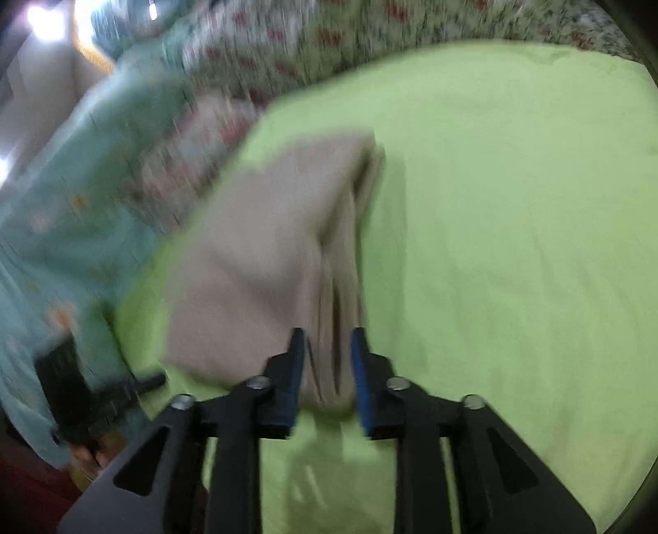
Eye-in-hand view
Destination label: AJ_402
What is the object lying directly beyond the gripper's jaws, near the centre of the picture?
It is a folded piece of beige-brown fabric.
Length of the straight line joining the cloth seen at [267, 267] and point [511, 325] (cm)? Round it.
About 17cm, straight-line.
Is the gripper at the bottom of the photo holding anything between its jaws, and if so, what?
The jaws are open and do not appear to be gripping anything.
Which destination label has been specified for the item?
The specified destination label is AJ_402.
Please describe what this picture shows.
A black two-jawed gripper is positioned before a folded beige-brown fabric item on a light green cloth surface, with blue and floral fabrics and part of another black device in the blurred surroundings.
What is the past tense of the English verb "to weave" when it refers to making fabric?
The past tense is "wove".
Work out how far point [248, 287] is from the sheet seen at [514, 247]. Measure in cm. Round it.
roughly 20cm
